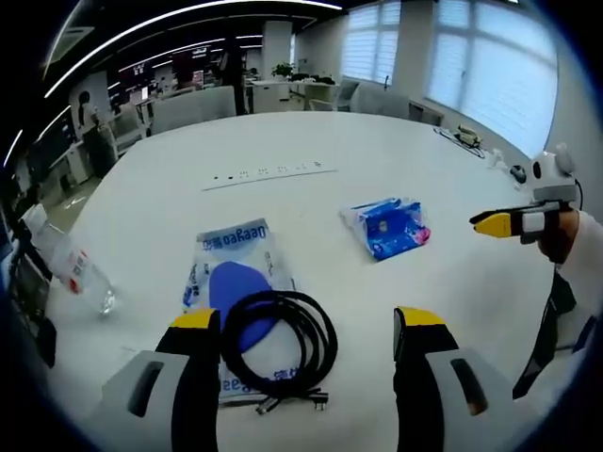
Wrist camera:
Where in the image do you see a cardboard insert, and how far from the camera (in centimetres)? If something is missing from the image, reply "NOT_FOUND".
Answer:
NOT_FOUND
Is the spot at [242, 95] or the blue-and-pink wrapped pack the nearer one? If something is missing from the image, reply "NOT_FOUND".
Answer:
the blue-and-pink wrapped pack
